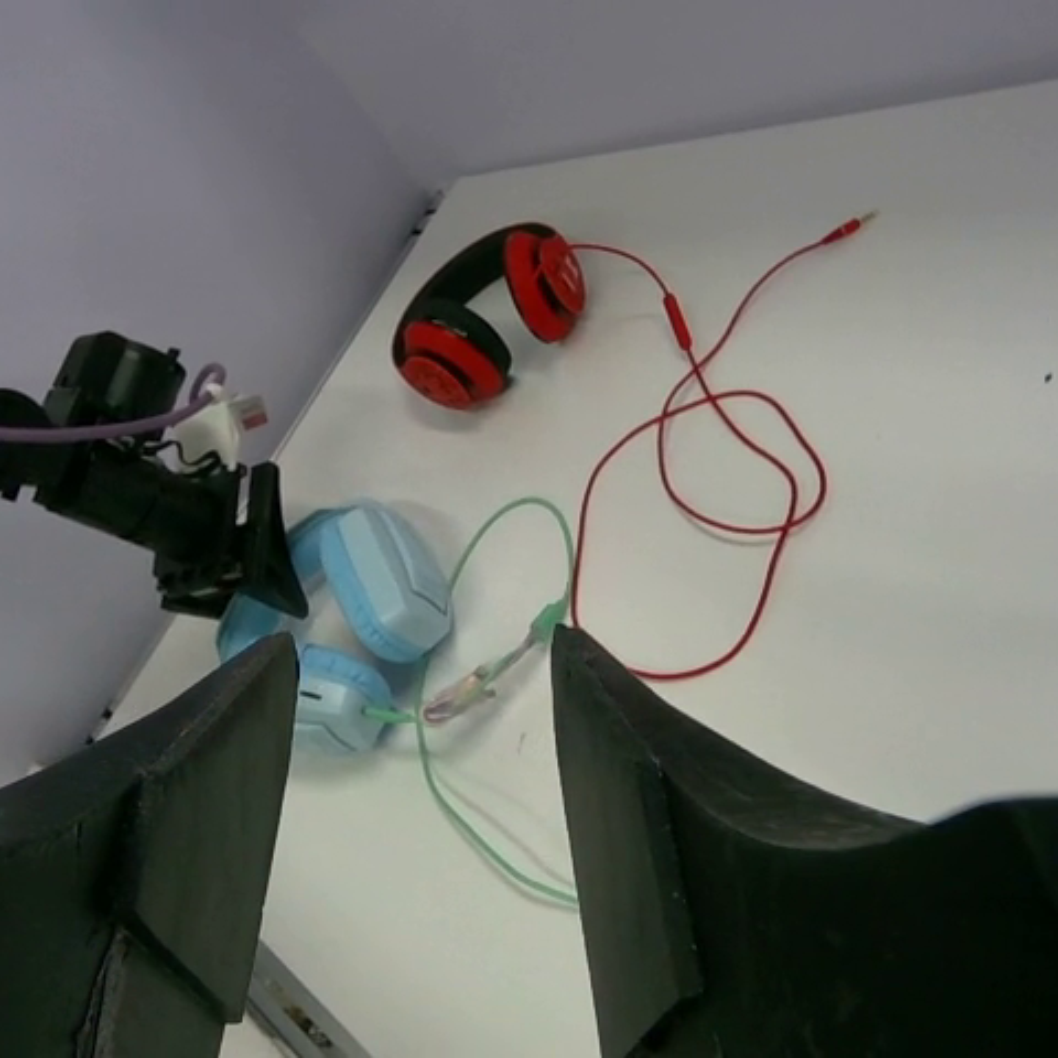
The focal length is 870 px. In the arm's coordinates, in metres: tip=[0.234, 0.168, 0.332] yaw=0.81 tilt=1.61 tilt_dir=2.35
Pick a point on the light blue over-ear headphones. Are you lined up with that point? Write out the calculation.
Light blue over-ear headphones: at (384, 574)
Going straight down, the gripper lands at: (898, 1025)
Gap right in the image ~ -0.208 m
Gap up in the image ~ 0.277 m
Image right, in the arm's axes = (cos(yaw), sin(yaw)) = (cos(0.81), sin(0.81)) = (0.689, 0.724)
Image up, in the arm's axes = (-sin(yaw), cos(yaw)) = (-0.724, 0.689)
Move = gap right * image right + gap up * image up = -0.208 * (0.689, 0.724) + 0.277 * (-0.724, 0.689) = (-0.344, 0.040) m
New position = tip + move = (0.234, 0.168) + (-0.344, 0.040) = (-0.110, 0.208) m
Distance to move = sqrt((-0.344)**2 + 0.040**2) = 0.346 m
Lined up (within 0.02 m)? 0.346 >= 0.02, so no
